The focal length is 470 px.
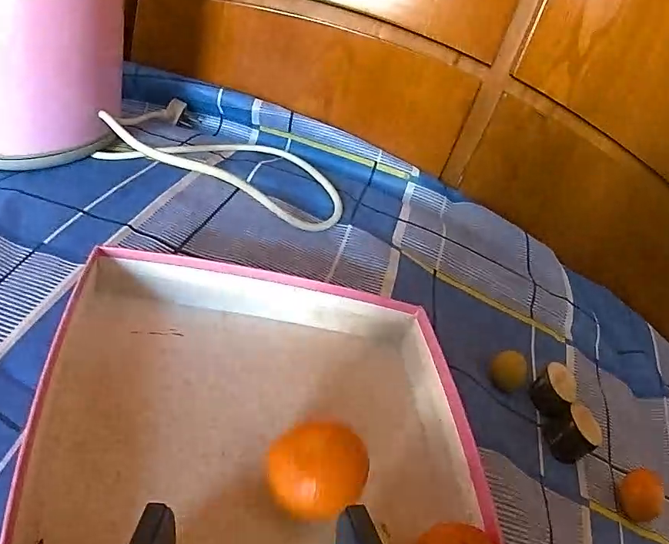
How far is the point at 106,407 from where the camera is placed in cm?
18.1

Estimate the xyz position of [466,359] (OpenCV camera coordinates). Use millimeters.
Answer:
(90, 55, 308)

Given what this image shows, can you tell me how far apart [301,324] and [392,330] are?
0.178ft

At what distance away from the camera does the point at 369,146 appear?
1.602 feet

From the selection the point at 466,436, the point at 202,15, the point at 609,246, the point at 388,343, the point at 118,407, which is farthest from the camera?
the point at 609,246

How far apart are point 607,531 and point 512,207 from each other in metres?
0.350

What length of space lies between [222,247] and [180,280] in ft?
0.246

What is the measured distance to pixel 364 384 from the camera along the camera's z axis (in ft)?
0.819

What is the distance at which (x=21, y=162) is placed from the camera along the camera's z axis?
1.042 ft

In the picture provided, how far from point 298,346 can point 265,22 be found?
0.359 metres

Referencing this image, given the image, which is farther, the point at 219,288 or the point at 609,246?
the point at 609,246

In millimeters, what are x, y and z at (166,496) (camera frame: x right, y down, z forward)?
(-65, 86, 160)

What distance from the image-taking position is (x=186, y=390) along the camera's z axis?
205mm

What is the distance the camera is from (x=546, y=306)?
39.9 centimetres

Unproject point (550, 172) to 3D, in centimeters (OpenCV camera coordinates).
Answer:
(23.4, -11.8, 47.2)

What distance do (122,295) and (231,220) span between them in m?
0.125

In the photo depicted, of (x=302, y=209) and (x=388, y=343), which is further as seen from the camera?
(x=302, y=209)

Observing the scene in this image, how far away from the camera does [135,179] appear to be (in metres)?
0.347

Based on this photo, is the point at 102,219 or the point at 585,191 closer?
the point at 102,219

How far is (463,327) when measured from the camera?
337 mm

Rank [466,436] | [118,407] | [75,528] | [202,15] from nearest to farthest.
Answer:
[75,528], [118,407], [466,436], [202,15]

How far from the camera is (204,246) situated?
1.005 feet

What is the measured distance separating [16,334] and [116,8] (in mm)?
283
